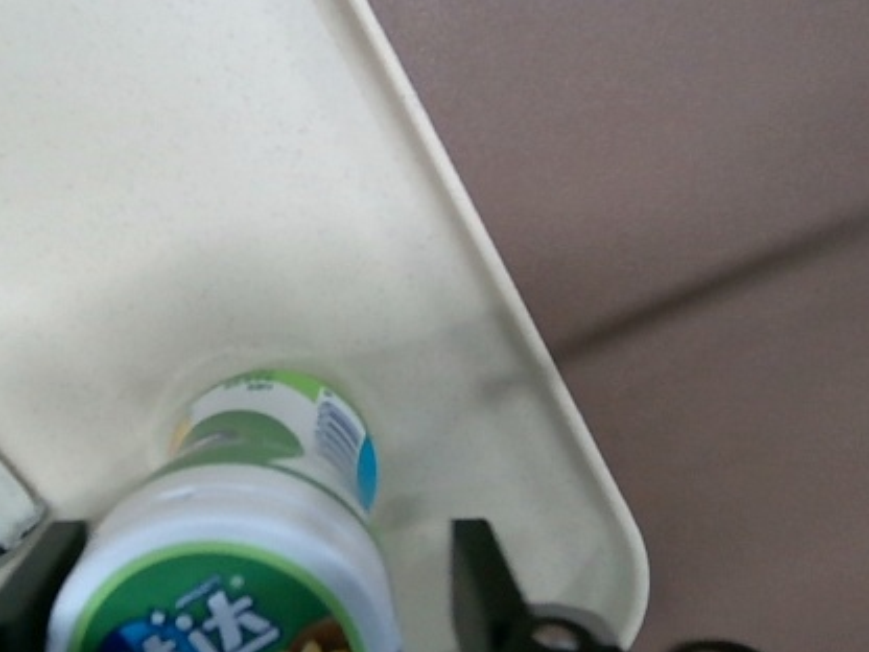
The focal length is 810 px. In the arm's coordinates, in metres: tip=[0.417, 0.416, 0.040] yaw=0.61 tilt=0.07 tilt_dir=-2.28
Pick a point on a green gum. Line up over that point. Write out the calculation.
Green gum: pixel (222, 644)
Where the gripper would land: (276, 543)
Error right in the picture ≈ -0.002 m
Error up in the picture ≈ 0.005 m (measured in the arm's xy plane; from this camera angle, the point appears below the landing spot)
Picture right, in the arm's axes = (cos(yaw), sin(yaw)) = (cos(0.61), sin(0.61)) = (0.820, 0.573)
Picture up, in the arm's axes = (-sin(yaw), cos(yaw)) = (-0.573, 0.820)
Move = error right × picture right + error up × picture up = -0.002 × (0.820, 0.573) + 0.005 × (-0.573, 0.820) = (-0.005, 0.003) m
Goal = tip + move = (0.417, 0.416) + (-0.005, 0.003) = (0.412, 0.419) m
Distance to move = √((-0.005)² + 0.003²) = 0.006 m
Lined up before the move (within 0.02 m)? 0.006 < 0.02, so yes
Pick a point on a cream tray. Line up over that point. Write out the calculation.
Cream tray: pixel (65, 141)
Where the gripper would land: (276, 543)
Error right in the picture ≈ -0.055 m
Error up in the picture ≈ 0.079 m
Picture right, in the arm's axes = (cos(yaw), sin(yaw)) = (cos(0.61), sin(0.61)) = (0.820, 0.573)
Picture up, in the arm's axes = (-sin(yaw), cos(yaw)) = (-0.573, 0.820)
Move = error right × picture right + error up × picture up = -0.055 × (0.820, 0.573) + 0.079 × (-0.573, 0.820) = (-0.090, 0.033) m
Goal = tip + move = (0.417, 0.416) + (-0.090, 0.033) = (0.327, 0.449) m
Distance to move = √((-0.090)² + 0.033²) = 0.096 m
Lined up before the move (within 0.02 m)? 0.096 ≥ 0.02, so no
